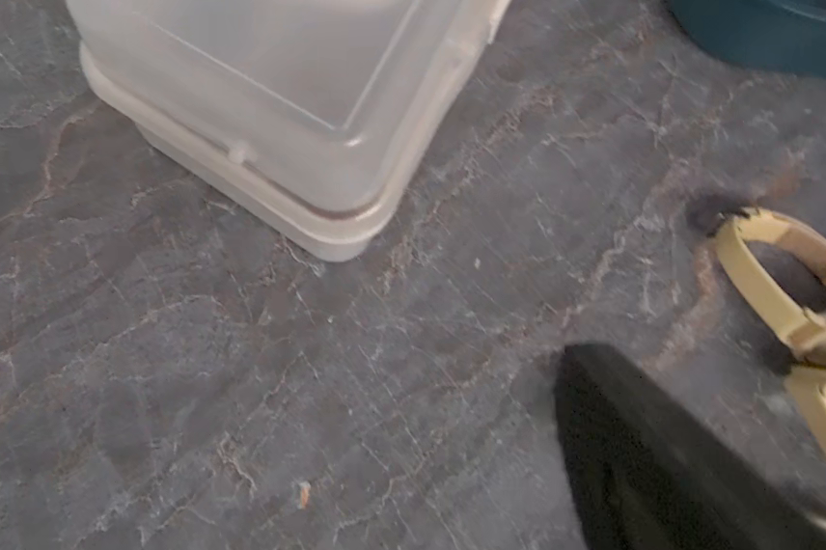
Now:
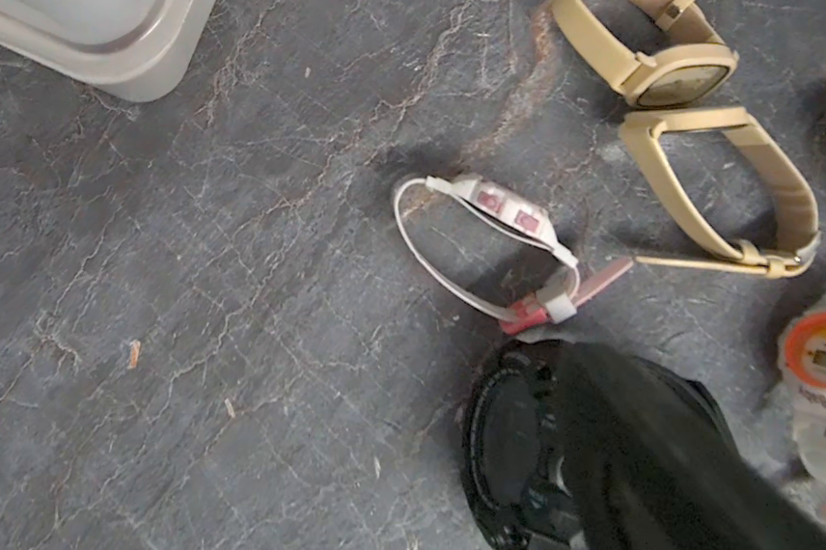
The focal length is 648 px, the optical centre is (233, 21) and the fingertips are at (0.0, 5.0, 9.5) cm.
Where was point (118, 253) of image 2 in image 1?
[296, 395]
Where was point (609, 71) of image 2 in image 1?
[775, 321]
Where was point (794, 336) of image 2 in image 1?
out of view
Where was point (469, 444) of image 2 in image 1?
out of view
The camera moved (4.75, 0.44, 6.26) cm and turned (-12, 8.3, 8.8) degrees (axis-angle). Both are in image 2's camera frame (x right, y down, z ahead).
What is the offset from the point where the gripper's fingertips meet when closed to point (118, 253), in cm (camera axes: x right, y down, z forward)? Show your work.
Same point in image 1: (296, 395)
Lens distortion: small
Corrected for the turn = (296, 395) rotated by (12, -8.3, -8.8) degrees = (242, 224)
Disparity in x = 242 - 118 = 124 px
Pixels from centre = 242 - 233 = 9 px
Depth = (focal length * move right - pixels from centre * move ahead) / disparity = (648 * 4.75 - 9 * 6.26) / 124 = (3078 - 56.34) / 124 = 3021.66 / 124 = 24.4 cm
Right of the camera: about -4.4 cm
Down from the camera: about 8.2 cm
From the fingertips = (right, down, depth) - fingertips = (-4.4, 8.2, 24.4) - (0.0, 5.0, 9.5) = (-4.4, 3.2, 14.9) cm
Would closing now pinch that exact spot? no
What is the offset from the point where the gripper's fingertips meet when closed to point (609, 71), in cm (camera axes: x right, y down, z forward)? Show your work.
Same point in image 1: (775, 321)
Lens distortion: small
Corrected for the turn = (775, 321) rotated by (12, -8.3, -8.8) degrees = (632, 83)
Disparity in x = 632 - 609 = 23 px
Pixels from centre = 632 - 233 = 399 px
Depth = (focal length * move right - pixels from centre * move ahead) / disparity = (648 * 4.75 - 399 * 6.26) / 23 = (3078 - 2497.74) / 23 = 580.26 / 23 = 25.2 cm
Right of the camera = (x - centre x) * depth / focal length = (609 - 233) * 25.2 / 648 = 14.6 cm
Down from the camera = (y - centre y) * depth / focal length = (71 - 21) * 25.2 / 648 = 1.9 cm
From the fingertips = (right, down, depth) - fingertips = (14.6, 1.9, 25.2) - (0.0, 5.0, 9.5) = (14.6, -3.1, 15.7) cm
Would closing now pinch that exact spot? no
